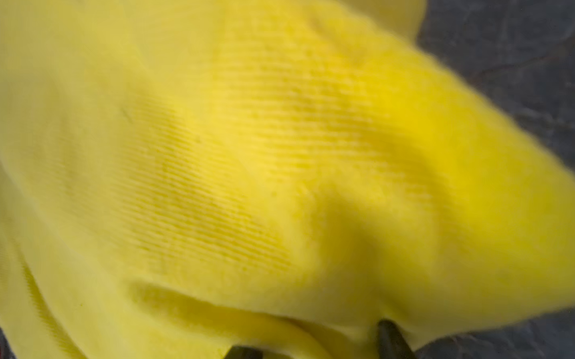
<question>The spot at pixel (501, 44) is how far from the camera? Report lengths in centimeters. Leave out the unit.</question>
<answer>6.8</answer>
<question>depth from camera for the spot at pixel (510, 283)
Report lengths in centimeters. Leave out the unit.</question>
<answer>7.0</answer>
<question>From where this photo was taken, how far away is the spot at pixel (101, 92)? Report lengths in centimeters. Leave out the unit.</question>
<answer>8.2</answer>
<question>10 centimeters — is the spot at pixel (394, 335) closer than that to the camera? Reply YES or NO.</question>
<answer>YES</answer>
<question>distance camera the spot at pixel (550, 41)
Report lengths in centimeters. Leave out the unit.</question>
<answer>6.3</answer>
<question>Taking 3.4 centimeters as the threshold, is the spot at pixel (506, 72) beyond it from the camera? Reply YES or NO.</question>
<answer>YES</answer>
